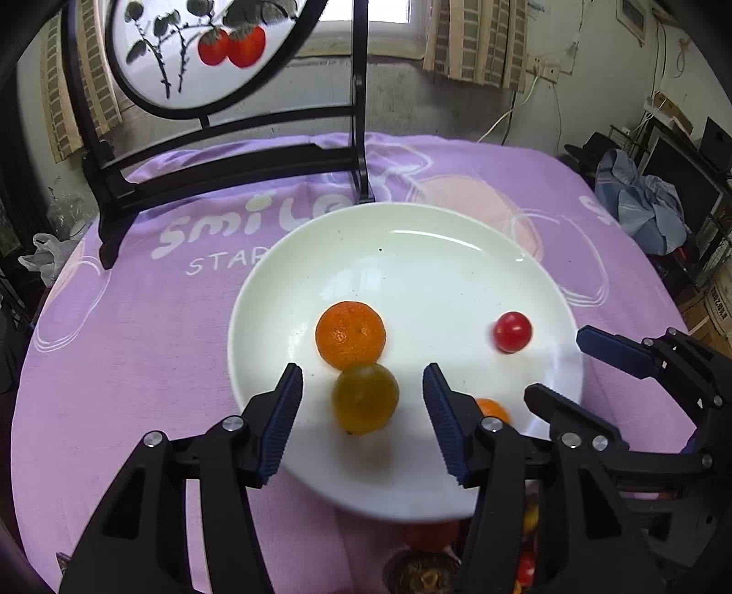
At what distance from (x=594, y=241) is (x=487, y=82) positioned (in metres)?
0.609

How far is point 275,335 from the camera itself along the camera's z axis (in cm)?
19.2

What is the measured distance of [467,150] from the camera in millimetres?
381

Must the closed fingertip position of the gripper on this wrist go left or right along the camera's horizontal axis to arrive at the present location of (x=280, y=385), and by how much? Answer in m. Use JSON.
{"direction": "left", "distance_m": 0.030}

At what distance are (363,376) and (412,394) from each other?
0.167ft

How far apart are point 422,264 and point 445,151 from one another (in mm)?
245

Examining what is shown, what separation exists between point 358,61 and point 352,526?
0.376 m

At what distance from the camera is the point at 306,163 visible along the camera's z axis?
11.49 inches

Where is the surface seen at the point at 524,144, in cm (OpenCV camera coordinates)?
(65.7, -63.3, 86.6)

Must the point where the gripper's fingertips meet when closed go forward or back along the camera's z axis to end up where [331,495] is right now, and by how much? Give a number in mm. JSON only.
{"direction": "back", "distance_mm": 19}

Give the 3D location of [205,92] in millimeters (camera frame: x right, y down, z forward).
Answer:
(-160, -213, 195)

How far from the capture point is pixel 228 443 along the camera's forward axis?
0.217 ft

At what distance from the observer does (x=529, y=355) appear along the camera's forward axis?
0.189m

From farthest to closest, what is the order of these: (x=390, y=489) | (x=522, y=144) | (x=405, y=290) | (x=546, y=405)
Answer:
(x=522, y=144), (x=405, y=290), (x=390, y=489), (x=546, y=405)

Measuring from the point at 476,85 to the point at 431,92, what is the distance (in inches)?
6.71

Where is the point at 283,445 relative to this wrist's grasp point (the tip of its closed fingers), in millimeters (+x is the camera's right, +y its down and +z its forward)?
(-26, 14, -47)

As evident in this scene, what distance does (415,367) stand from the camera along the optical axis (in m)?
0.188

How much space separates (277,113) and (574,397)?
14.24 inches

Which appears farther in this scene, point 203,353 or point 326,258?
point 326,258

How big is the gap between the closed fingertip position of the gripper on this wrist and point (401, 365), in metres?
0.065

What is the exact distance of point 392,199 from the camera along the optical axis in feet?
1.018

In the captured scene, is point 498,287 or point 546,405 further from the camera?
point 498,287

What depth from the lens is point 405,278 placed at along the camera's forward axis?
0.235m

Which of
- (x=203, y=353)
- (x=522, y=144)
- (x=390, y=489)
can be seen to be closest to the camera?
(x=390, y=489)

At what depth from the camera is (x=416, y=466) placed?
0.474 feet

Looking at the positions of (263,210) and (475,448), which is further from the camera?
(263,210)

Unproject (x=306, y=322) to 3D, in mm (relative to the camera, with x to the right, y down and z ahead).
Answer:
(-41, 16, 206)
